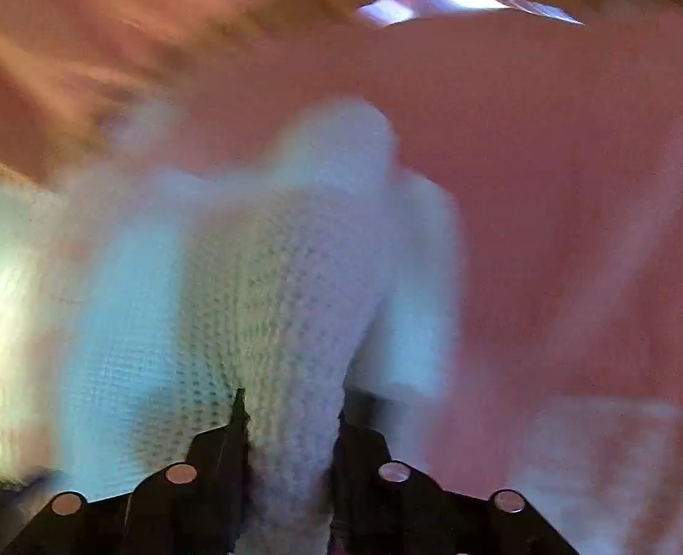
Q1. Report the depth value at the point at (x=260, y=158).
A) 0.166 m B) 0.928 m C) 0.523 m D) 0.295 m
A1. D)

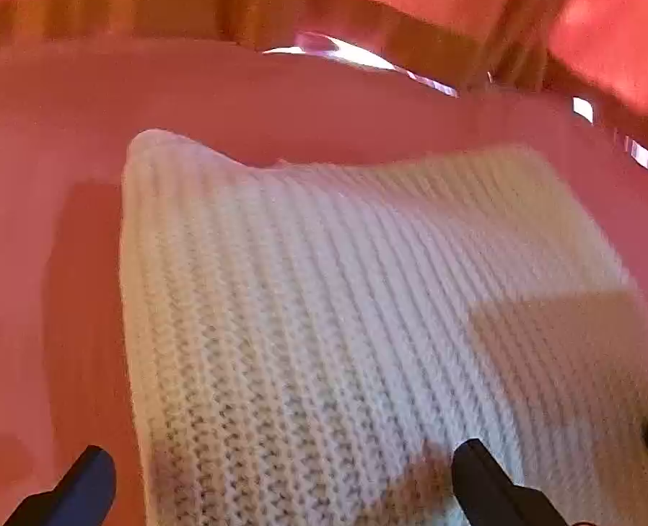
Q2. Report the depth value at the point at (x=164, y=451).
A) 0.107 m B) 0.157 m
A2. A)

